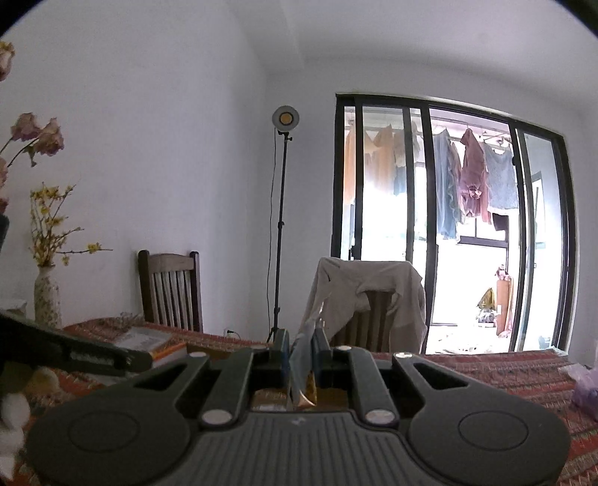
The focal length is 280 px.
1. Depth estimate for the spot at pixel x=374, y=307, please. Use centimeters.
around 118.8 cm
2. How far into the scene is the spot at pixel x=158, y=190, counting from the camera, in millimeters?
around 987 mm
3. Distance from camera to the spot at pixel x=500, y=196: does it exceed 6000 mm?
no
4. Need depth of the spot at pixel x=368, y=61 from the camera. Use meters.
around 1.842 m
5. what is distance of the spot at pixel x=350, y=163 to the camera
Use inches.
around 81.6 in
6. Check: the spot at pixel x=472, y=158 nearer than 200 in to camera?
yes
